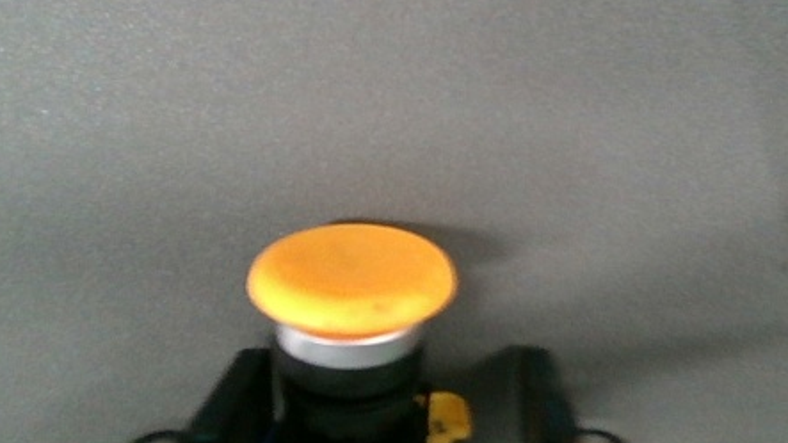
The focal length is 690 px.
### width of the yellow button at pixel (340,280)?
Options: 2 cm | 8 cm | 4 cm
4 cm

